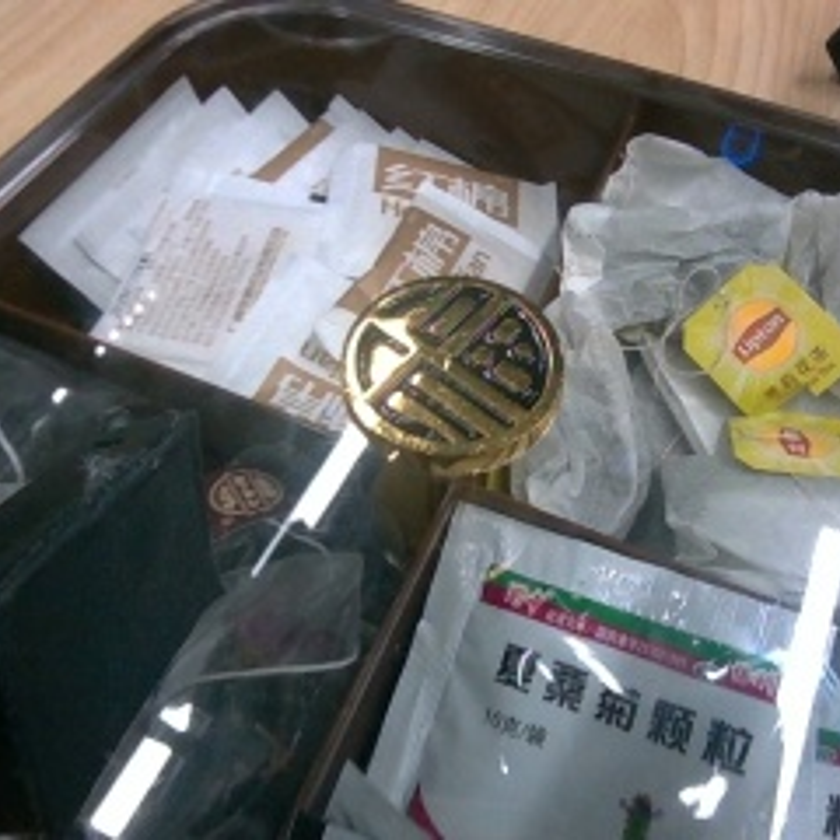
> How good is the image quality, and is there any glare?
The image is somewhat soft and grainy, with bright white reflections on the clear cover.
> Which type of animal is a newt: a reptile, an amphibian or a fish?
An amphibian
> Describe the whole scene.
A dark tray split into compartments sits on a light wood surface, under a clear cover with a round gold knob. White and brown sachets fill the section at the upper left, and tea bags with yellow Lipton tags are on the right. A silver packet with Chinese characters is at the lower right, and dark packaging and a clear wrapper are at the lower left.
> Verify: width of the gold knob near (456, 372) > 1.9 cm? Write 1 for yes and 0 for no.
1
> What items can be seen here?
A dark divided tray with a clear cover and a round gold knob holds paper sachets, tea bags with yellow tags, a silver packet with Chinese writing and some dark packets.
